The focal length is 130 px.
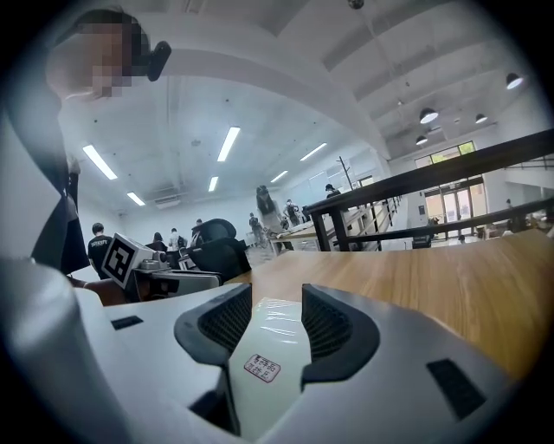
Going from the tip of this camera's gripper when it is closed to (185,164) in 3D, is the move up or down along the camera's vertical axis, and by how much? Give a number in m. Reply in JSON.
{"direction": "up", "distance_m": 1.766}

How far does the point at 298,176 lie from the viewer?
5880mm

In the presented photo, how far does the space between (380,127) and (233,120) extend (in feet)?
17.356

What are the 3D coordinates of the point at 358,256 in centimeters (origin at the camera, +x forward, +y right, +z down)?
(46.5, 33.8, 14.7)

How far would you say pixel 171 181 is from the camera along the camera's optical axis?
3819 millimetres

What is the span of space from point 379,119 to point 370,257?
560.3 cm

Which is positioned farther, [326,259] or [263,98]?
[263,98]

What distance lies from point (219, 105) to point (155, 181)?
3.210m

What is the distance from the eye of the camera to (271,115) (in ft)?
9.841

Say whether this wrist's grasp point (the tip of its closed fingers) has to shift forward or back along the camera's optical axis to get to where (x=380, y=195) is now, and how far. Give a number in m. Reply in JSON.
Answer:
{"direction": "forward", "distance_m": 0.357}

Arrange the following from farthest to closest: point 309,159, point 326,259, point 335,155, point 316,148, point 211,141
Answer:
point 309,159 → point 335,155 → point 316,148 → point 211,141 → point 326,259

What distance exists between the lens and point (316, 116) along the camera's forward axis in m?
3.433

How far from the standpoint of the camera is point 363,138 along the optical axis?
238.9cm

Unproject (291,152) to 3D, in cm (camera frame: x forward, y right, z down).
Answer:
(529.4, 70.7, -294.2)

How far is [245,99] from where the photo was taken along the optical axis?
2.243 metres

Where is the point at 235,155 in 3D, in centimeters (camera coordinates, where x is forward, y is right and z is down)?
(416.9, -138.9, -222.6)

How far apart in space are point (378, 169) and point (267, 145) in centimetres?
399.7

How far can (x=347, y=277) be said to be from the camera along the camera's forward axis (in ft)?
1.200

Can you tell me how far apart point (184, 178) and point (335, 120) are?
481.3 centimetres

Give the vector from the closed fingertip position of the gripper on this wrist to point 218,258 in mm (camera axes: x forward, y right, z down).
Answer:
(582, -312, 168)

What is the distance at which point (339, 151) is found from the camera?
171.80 inches

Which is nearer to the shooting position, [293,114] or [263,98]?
[263,98]

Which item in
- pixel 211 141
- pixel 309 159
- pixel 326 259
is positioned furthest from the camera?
pixel 309 159

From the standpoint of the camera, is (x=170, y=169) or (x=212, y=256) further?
(x=170, y=169)

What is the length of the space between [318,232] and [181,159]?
13.779 ft

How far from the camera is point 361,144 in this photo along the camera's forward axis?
3.731m

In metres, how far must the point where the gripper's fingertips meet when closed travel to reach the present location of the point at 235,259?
0.640
